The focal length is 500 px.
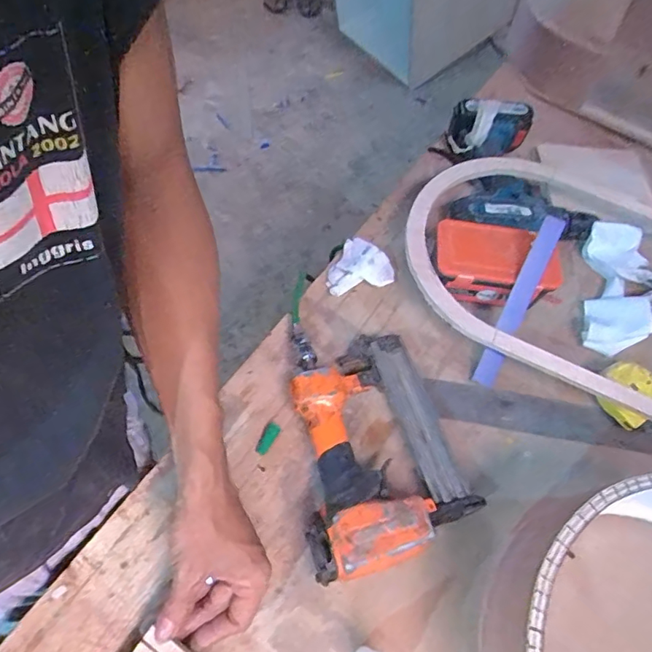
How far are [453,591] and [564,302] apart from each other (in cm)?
37.1

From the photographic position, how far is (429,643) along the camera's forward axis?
17.26 inches

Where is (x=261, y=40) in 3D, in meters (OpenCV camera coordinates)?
(-0.256, -1.132, 1.990)

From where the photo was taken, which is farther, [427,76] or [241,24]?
[241,24]

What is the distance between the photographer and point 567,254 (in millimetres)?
649

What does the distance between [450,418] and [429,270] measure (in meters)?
0.17

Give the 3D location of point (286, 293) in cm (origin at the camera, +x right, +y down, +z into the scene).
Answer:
(-11.1, -9.2, 142.4)

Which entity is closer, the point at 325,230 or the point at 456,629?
the point at 456,629

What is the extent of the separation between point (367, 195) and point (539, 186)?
978 millimetres

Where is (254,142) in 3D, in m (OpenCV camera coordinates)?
(-0.247, -0.630, 1.725)

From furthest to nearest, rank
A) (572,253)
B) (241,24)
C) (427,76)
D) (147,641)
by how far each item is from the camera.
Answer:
(241,24), (427,76), (572,253), (147,641)

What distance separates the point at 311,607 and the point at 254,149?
5.092ft

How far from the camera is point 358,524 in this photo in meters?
0.43

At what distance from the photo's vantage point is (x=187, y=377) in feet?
1.33

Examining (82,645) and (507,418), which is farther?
(507,418)

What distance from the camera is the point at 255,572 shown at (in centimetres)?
40.8

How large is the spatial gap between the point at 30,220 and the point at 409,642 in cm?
44.0

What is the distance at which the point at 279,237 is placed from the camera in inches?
59.77

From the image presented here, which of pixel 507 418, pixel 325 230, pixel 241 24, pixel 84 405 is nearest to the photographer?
pixel 84 405

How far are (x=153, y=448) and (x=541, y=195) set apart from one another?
55.5 centimetres

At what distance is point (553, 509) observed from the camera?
0.48m

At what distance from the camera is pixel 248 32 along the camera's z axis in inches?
78.34

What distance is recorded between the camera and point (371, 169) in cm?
164.9
